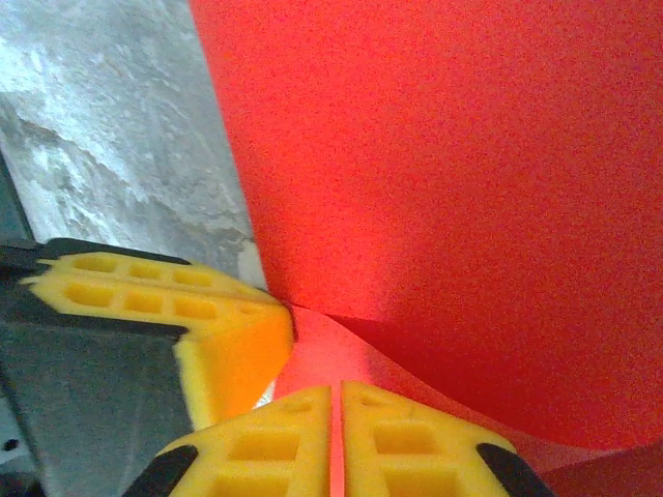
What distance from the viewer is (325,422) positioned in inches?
2.85

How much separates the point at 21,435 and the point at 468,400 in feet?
0.301

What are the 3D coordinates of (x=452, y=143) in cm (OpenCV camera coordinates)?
(2.0, -1.8, 6.8)

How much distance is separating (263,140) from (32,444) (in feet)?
0.270

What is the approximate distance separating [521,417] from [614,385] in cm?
1.9

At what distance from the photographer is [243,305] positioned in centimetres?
10.9

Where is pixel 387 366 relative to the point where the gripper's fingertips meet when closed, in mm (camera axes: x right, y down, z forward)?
(12, -7, 5)

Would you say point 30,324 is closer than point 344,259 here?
Yes

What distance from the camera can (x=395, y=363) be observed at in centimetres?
9.6

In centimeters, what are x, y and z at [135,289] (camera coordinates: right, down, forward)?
(-4.9, 1.0, 9.9)

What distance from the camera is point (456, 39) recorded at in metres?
0.062

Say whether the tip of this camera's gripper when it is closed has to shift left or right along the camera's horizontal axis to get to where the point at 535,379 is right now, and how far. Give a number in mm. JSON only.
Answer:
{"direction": "right", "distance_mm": 35}

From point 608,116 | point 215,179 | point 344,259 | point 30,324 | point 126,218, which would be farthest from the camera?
point 126,218

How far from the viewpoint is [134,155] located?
15.9 cm

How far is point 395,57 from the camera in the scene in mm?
70

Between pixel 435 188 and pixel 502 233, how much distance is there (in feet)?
0.046

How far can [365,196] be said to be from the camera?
8.5cm

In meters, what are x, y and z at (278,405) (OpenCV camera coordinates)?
(-0.011, 0.031, 0.079)

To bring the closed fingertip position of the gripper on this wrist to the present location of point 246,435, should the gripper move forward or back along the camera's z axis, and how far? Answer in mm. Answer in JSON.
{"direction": "back", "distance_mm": 23}

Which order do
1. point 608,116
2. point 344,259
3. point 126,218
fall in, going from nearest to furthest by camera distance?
1. point 608,116
2. point 344,259
3. point 126,218

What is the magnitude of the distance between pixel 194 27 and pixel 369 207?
0.069 m

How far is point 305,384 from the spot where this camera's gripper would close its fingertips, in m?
0.038

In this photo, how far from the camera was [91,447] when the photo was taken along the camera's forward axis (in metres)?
0.086

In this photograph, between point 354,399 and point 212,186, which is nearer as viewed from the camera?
point 354,399

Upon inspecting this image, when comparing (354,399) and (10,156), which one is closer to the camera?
(354,399)

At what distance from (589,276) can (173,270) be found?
0.335 ft

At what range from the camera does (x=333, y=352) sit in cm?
11.2
